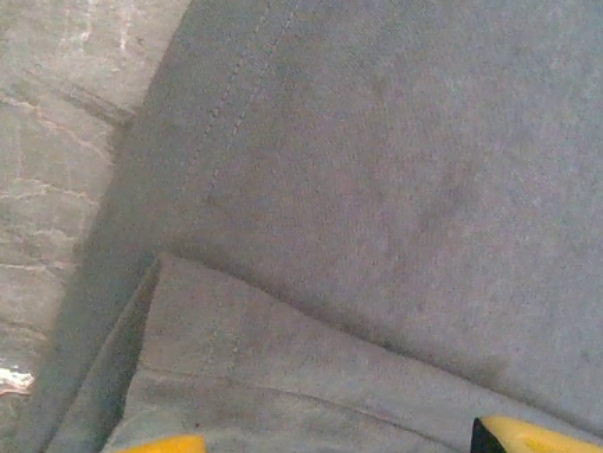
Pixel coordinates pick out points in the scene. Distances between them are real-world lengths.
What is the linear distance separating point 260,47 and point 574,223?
0.105 metres

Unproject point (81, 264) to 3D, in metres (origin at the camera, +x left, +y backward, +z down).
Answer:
(0.053, -0.134, 0.009)

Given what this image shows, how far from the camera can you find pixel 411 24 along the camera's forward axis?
5.60 inches

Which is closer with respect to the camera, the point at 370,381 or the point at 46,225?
the point at 46,225

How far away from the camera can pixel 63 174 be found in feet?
0.427

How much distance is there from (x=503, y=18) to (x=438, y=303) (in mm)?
81

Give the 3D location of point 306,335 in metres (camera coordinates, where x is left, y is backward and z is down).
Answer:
(-0.001, -0.148, 0.030)

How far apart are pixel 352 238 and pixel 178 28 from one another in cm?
6.7

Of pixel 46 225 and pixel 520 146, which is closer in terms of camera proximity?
pixel 46 225

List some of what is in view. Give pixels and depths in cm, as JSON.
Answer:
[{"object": "fabric", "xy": [477, 160], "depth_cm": 15.1}]

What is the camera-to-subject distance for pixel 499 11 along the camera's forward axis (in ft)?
0.481

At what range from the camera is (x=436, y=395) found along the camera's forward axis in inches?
6.25

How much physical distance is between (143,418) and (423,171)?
0.099 meters

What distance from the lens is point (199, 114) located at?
0.442 ft

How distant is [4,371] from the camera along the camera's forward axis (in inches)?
5.26

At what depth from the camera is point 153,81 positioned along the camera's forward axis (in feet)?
0.431

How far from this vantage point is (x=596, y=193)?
6.33 inches
